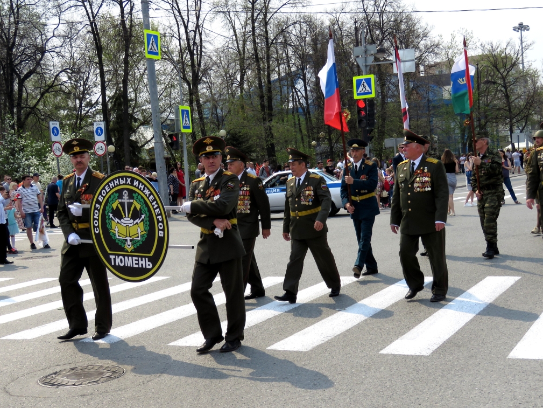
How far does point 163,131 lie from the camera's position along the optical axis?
47565 mm

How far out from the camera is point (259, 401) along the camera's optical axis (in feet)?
14.3

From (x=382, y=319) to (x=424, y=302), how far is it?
0.90 m

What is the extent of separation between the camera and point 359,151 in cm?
912

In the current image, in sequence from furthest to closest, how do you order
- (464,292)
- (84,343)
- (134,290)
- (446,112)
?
(446,112) > (134,290) > (464,292) > (84,343)

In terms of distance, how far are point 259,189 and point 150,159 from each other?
40808mm

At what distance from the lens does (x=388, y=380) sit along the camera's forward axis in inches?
181

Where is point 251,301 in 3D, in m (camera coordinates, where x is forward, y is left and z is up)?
(7.99, 0.26, -1.23)

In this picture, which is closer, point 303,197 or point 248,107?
point 303,197

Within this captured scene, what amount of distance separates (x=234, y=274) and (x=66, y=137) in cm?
3847

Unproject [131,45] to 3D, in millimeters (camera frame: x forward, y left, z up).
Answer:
(39829, 8800, 9917)

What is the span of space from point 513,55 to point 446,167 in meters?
51.7

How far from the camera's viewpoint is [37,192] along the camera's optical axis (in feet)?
51.7

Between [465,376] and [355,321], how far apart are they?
6.67 ft

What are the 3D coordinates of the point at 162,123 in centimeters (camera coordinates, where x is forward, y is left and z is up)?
(4550, 783, 579)

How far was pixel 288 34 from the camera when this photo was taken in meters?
40.4

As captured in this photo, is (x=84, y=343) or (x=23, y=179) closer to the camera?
(x=84, y=343)

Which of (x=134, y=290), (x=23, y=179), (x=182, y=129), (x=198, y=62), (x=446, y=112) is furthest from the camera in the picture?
(x=446, y=112)

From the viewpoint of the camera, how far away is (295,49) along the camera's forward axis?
41045 millimetres

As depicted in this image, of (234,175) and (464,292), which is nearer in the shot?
(234,175)

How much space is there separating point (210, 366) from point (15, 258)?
10.5 m

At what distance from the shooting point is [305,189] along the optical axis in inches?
315

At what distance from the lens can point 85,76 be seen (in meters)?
42.7
